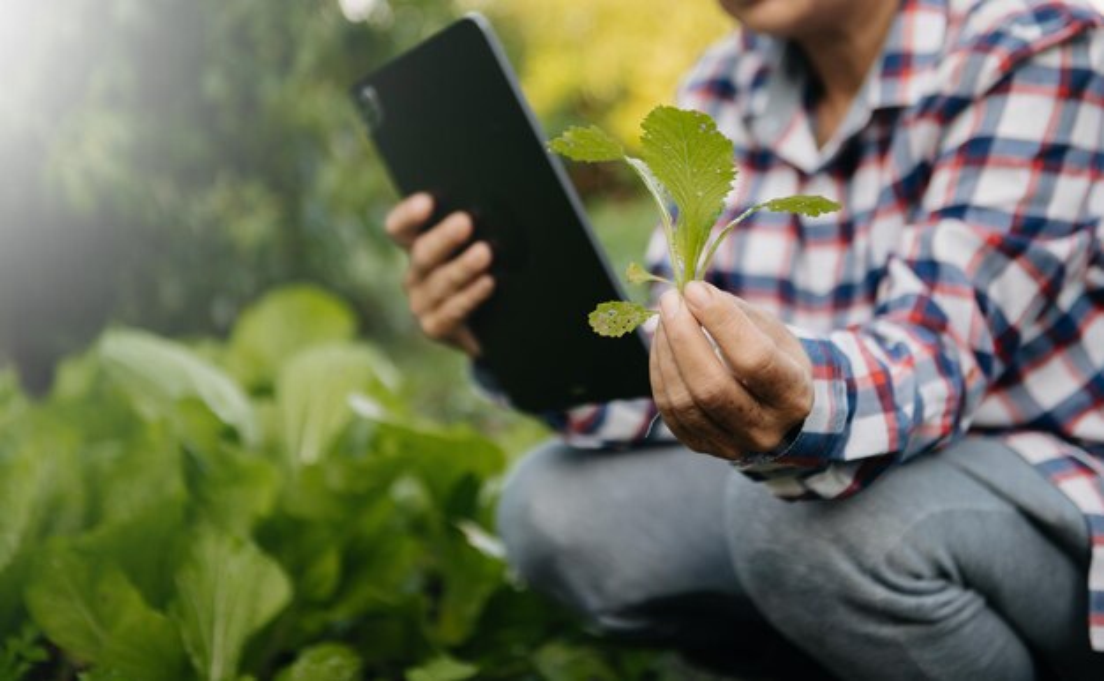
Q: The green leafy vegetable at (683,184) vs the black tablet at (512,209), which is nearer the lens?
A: The green leafy vegetable, by the look of it.
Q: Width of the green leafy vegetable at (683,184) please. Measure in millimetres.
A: Somewhere near 139mm.
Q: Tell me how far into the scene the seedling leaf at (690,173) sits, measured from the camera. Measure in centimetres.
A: It's roughly 91.6cm from the lens.
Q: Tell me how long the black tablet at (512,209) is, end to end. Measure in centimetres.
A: 25.0cm or so.
